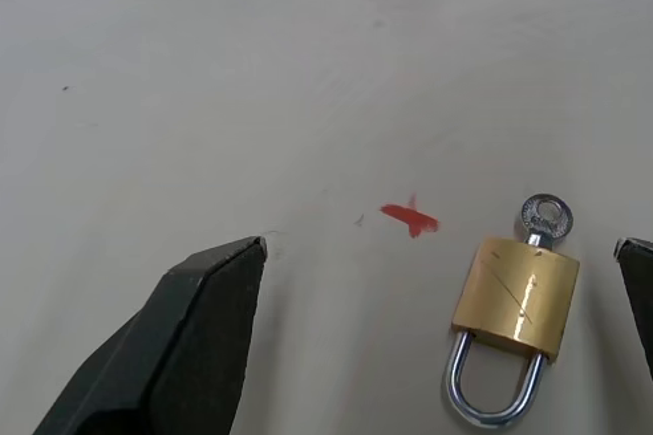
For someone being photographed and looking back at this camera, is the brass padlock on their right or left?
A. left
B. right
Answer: A
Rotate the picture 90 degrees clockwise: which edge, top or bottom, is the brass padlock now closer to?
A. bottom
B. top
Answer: A
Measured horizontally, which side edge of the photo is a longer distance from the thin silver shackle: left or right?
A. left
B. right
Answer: A
